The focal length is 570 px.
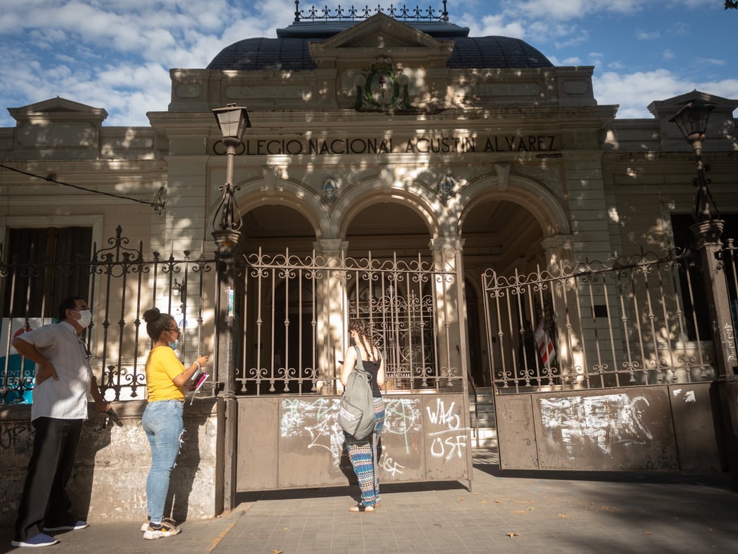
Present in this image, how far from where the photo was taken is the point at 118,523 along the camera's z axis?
5.16m

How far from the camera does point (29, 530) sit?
14.6ft

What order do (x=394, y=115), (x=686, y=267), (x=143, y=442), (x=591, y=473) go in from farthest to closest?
1. (x=394, y=115)
2. (x=591, y=473)
3. (x=686, y=267)
4. (x=143, y=442)

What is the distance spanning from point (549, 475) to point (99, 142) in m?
12.4

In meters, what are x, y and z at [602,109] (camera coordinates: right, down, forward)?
(5.32, -3.82, 12.91)

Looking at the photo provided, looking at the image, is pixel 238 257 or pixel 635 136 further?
pixel 635 136

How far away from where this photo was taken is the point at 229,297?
6007 millimetres

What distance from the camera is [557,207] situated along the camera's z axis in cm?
1288

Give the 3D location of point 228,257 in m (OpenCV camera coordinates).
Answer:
(-1.49, -0.21, 6.08)

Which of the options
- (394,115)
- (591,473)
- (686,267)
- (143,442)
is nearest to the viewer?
(143,442)

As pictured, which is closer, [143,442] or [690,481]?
[143,442]

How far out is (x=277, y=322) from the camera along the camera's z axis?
53.2 feet

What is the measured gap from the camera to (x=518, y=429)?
6.93m

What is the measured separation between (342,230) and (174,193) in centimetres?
381

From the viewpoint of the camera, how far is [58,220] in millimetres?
13558

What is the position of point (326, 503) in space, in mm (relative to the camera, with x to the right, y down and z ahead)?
(-436, 2330, 5866)

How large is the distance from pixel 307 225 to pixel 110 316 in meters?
6.28

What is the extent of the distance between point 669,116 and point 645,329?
18.0 feet

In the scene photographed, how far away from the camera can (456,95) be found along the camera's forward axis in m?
13.4

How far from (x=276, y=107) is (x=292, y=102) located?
1.30 feet

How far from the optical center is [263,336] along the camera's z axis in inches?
604

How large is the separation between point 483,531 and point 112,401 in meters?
3.51

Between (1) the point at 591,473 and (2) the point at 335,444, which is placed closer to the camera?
(2) the point at 335,444
